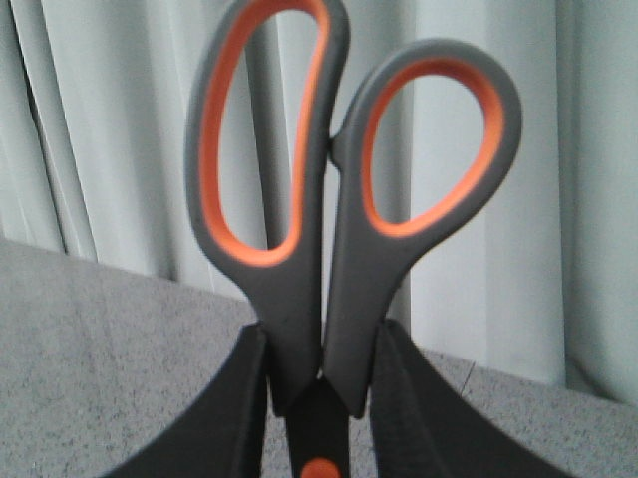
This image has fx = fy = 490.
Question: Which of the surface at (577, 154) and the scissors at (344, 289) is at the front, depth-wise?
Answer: the scissors at (344, 289)

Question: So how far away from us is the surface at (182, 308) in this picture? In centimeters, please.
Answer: I'd estimate 51.9 centimeters.

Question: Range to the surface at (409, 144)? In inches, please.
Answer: Around 16.9 inches.

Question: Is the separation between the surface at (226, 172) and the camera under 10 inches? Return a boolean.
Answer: False

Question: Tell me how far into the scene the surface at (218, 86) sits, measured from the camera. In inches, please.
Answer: Looks like 4.0 inches.

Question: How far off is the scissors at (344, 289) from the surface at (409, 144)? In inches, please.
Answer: Straight line: 13.5 inches.

